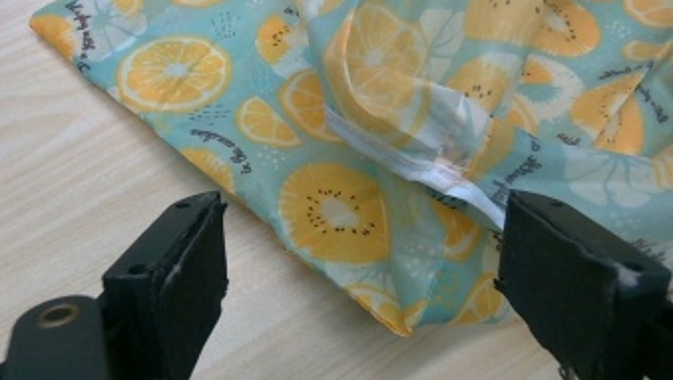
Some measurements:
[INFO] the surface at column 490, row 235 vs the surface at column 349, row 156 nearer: the surface at column 490, row 235
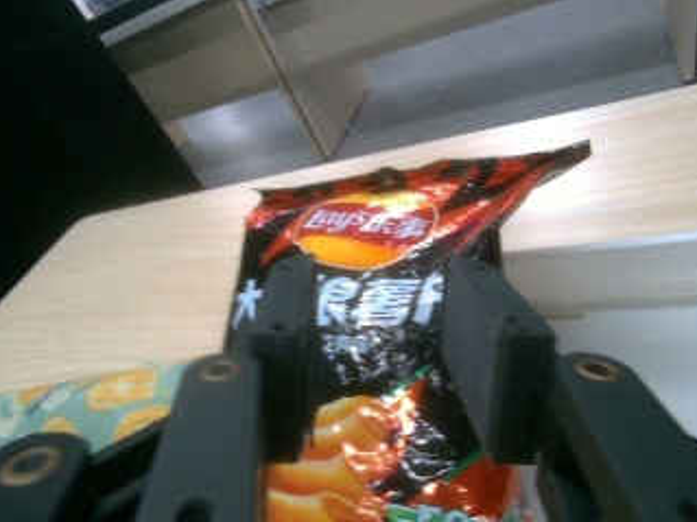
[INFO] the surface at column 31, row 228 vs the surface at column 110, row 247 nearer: the surface at column 110, row 247
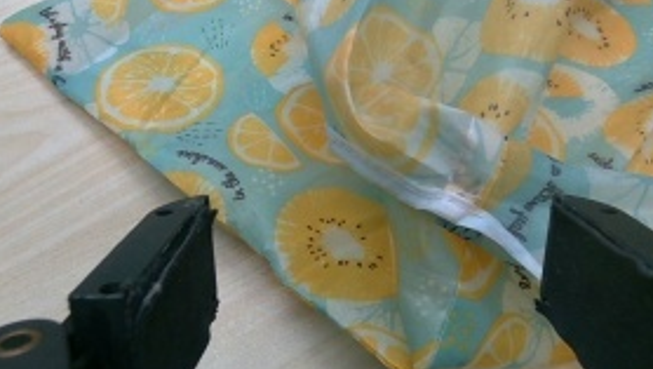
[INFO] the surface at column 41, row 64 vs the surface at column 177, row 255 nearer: the surface at column 177, row 255
